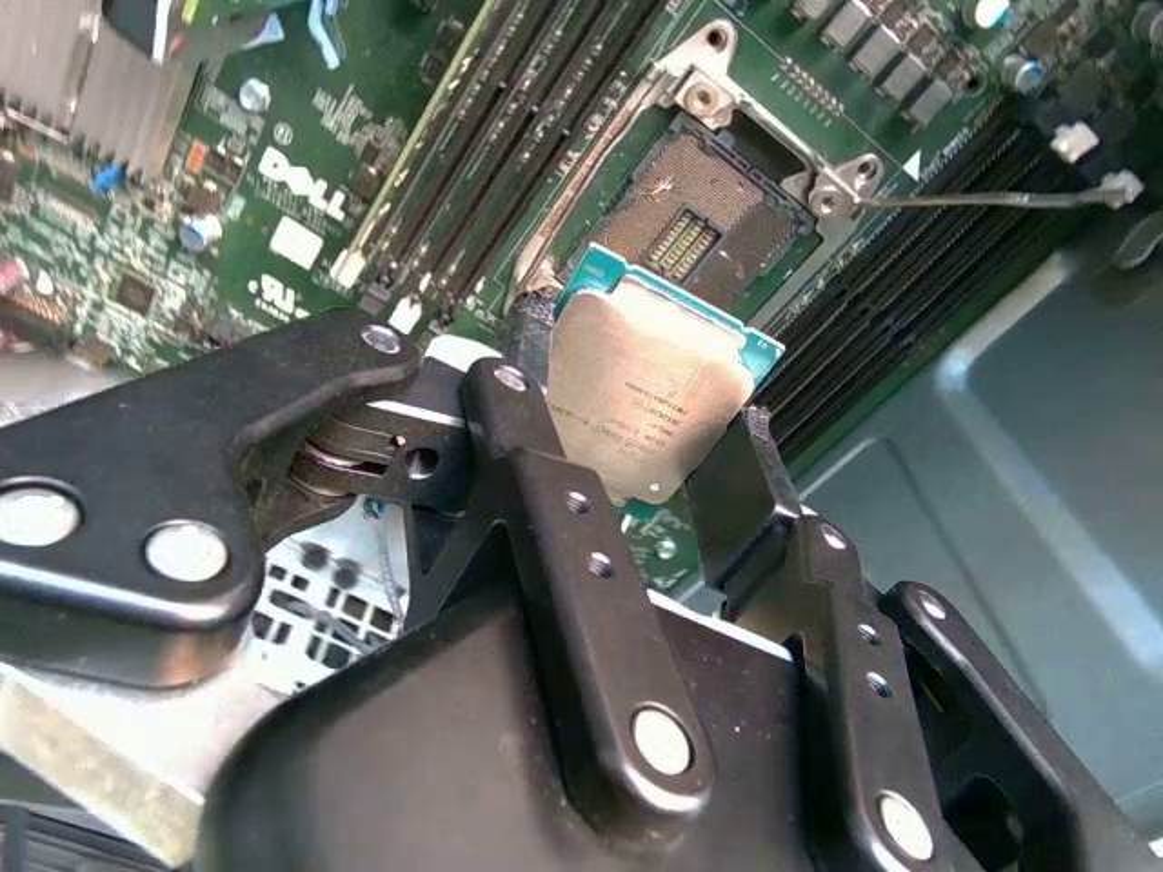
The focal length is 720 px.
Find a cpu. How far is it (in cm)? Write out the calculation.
Location: (671, 373)
Edge pixels: (551, 338), (722, 435)
Size in the image = sqrt((722 - 551)^2 + (435 - 338)^2) = 197 px
True size: about 4.1 cm
Distance from the camera = focal length * true size / size in the image = 720 * 4.1 / 197 = 15.0 cm
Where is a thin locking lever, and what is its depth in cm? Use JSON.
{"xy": [991, 198], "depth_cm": 16.3}
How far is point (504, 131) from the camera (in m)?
0.195
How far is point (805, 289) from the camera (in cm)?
22.2
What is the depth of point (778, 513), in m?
0.124
